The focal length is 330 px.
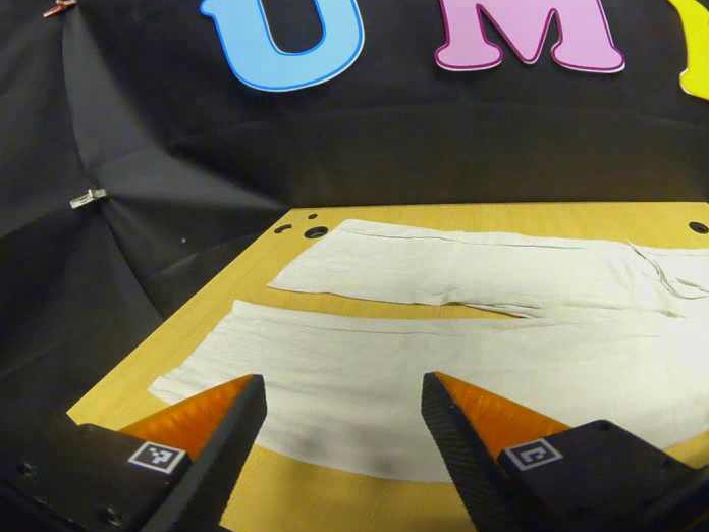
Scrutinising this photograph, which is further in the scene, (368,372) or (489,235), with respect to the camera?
(489,235)

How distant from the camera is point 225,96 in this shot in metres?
0.565

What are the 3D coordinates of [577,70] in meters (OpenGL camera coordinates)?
(0.388, 0.357, -0.357)

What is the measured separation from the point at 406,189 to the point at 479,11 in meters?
0.448

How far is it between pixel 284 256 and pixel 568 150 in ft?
2.062

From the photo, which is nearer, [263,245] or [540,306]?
[540,306]

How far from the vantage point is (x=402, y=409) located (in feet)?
0.995

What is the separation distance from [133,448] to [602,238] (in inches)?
26.96

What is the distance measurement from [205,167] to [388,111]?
0.493 meters

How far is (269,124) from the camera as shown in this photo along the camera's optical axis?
606 millimetres

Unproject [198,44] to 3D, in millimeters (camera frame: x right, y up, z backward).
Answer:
(-327, 518, -471)

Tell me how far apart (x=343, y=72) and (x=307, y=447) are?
2.077 ft

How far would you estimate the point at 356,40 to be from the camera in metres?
0.423

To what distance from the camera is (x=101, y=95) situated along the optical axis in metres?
0.551

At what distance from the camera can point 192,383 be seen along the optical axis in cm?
37.9

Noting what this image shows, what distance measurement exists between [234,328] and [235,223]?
47.4 cm

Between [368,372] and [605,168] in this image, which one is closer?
[368,372]

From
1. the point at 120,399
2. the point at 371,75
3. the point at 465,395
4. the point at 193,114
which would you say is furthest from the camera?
the point at 193,114

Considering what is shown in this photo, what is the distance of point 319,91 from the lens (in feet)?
1.727

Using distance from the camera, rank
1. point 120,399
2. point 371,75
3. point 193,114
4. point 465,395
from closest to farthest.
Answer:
1. point 465,395
2. point 120,399
3. point 371,75
4. point 193,114

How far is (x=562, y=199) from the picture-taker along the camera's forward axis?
1.946 ft

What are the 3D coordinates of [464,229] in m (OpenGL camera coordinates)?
(0.215, 0.077, -0.608)

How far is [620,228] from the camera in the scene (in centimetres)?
49.0
